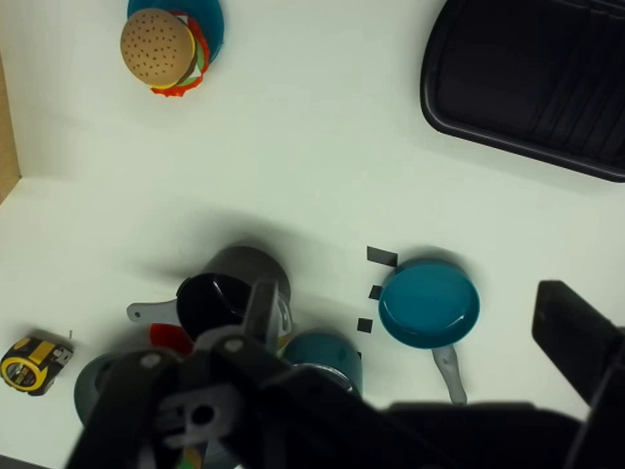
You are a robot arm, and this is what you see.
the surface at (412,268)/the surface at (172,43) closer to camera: surface at (172,43)
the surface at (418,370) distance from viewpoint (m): 0.624
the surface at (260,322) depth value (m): 0.128
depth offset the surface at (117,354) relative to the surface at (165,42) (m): 0.232
